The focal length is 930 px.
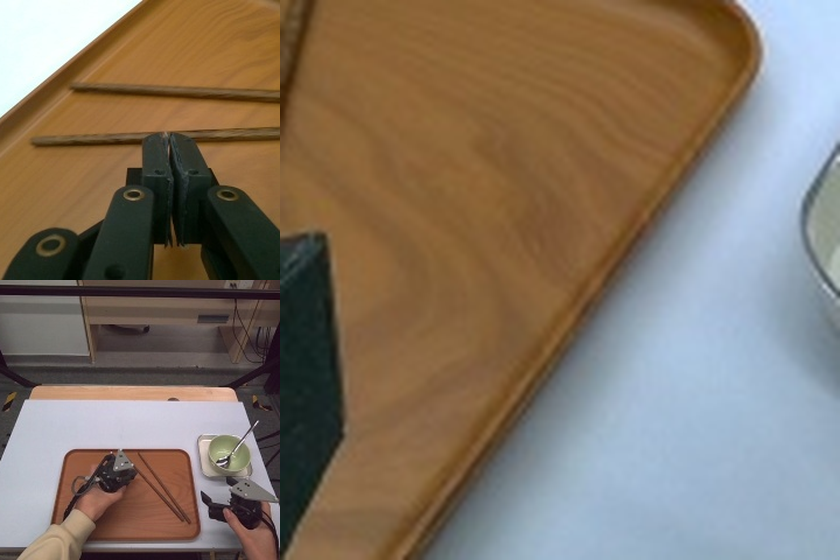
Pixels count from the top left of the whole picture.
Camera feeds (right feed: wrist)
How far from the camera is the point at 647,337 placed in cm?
19.0

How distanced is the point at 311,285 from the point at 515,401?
8.1cm

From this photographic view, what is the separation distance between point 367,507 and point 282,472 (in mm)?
84

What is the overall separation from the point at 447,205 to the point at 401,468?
65mm

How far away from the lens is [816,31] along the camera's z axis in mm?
256

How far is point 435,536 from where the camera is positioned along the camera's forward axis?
6.18 inches

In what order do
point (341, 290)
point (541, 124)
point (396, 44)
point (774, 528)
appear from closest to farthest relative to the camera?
1. point (774, 528)
2. point (341, 290)
3. point (541, 124)
4. point (396, 44)

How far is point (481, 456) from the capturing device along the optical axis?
16.0cm

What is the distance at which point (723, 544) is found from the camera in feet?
0.530

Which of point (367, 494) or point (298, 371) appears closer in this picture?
point (298, 371)

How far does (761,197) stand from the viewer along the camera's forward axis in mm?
215

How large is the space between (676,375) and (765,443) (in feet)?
0.072

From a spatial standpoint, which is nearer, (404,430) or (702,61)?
(404,430)

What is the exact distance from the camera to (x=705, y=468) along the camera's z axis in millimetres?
171

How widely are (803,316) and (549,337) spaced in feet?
0.177

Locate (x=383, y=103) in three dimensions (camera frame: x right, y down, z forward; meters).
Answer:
(-0.044, -0.045, 0.233)

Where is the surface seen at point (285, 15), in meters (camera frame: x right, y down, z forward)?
(-0.076, -0.074, 0.258)

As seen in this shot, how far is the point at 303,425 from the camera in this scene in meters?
0.088

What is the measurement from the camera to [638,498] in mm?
167

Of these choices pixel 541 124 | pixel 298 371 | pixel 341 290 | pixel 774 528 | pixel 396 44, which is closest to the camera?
pixel 298 371

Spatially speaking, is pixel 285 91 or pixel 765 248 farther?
pixel 285 91

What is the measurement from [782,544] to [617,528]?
2.9cm

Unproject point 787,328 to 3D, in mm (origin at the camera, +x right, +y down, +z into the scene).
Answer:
(47, 10, 190)
